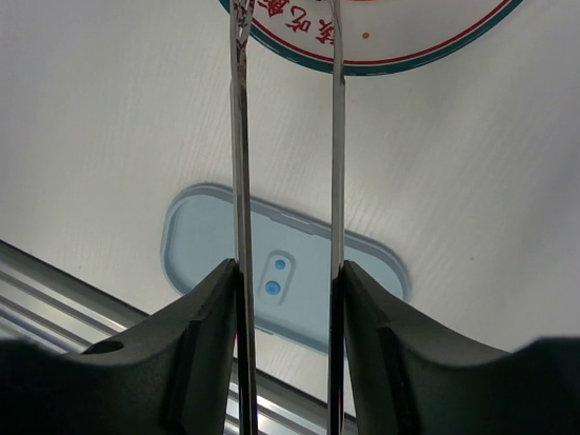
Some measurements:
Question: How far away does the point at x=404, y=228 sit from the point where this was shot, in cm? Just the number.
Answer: 27.5

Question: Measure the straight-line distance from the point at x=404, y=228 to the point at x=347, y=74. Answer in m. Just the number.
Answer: 0.108

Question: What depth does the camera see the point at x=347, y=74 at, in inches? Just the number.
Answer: 8.9

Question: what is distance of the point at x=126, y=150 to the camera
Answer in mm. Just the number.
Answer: 305

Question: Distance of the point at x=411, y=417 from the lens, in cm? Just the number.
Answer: 6.3

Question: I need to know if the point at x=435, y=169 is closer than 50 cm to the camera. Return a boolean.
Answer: true

